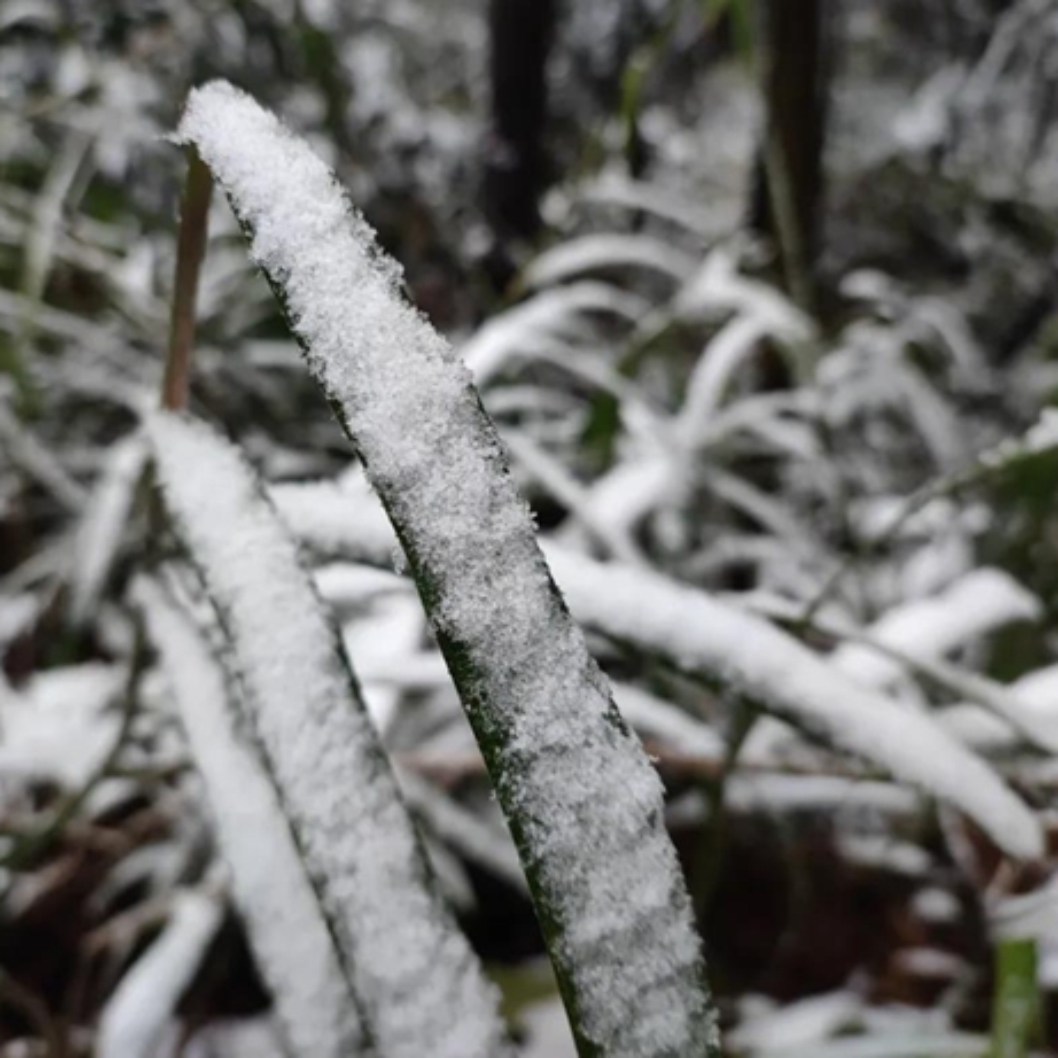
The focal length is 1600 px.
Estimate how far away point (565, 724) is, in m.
0.166
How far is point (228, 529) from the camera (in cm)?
21.2
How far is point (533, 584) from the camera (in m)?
0.168
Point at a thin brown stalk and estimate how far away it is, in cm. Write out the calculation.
Position in the image: (187, 281)
Opposite edges: (173, 409), (196, 152)
Size in pixels = sqrt((196 - 173)^2 + (409 - 152)^2) = 258 px
Real size: about 3.8 cm
Depth = focal length * real size / size in pixels = 1600 * 3.8 / 258 = 23.6 cm
